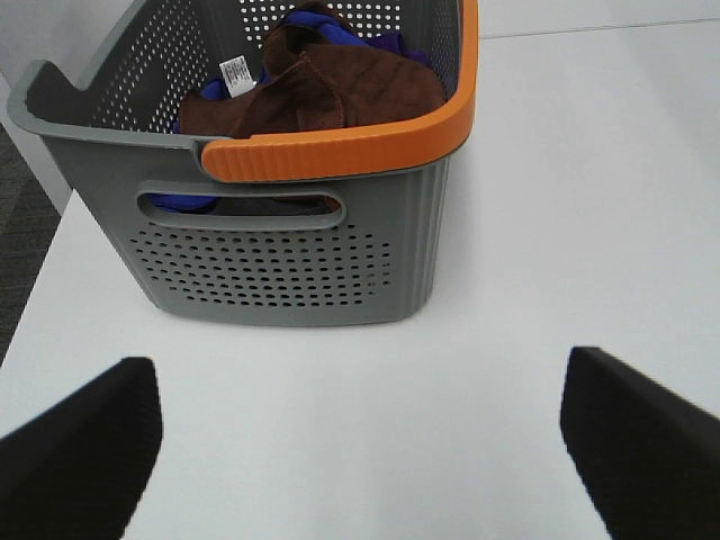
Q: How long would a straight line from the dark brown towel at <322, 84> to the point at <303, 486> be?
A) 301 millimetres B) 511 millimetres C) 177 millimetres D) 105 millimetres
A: A
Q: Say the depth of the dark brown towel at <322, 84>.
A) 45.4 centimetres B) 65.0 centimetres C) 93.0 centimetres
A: A
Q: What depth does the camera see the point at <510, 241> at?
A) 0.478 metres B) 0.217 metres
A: A
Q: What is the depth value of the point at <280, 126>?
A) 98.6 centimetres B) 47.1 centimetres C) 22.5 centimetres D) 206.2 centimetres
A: B
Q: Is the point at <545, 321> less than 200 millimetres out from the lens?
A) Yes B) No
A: B
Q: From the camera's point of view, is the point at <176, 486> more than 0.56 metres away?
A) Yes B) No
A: B
